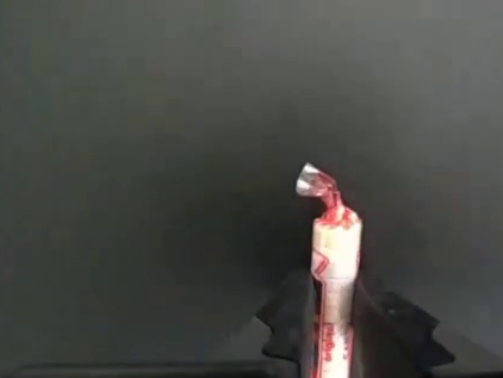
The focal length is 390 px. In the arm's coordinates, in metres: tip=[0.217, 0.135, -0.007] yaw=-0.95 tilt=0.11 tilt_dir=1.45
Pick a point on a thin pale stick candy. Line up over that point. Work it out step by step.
Thin pale stick candy: pixel (334, 255)
Going straight down, the gripper lands at: (338, 281)
Offset right in the image ≈ -0.002 m
Offset up in the image ≈ 0.013 m
Image right, in the arm's axes = (cos(yaw), sin(yaw)) = (cos(-0.95), sin(-0.95)) = (0.582, -0.813)
Image up, in the arm's axes = (-sin(yaw), cos(yaw)) = (0.813, 0.582)
Move = offset right × image right + offset up × image up = -0.002 × (0.582, -0.813) + 0.013 × (0.813, 0.582) = (0.009, 0.009) m
New position = tip + move = (0.217, 0.135) + (0.009, 0.009) = (0.226, 0.144) m
Length of the move = √(0.009² + 0.009²) = 0.013 m
Lined up before the move (within 0.02 m)? 0.013 < 0.02, so yes
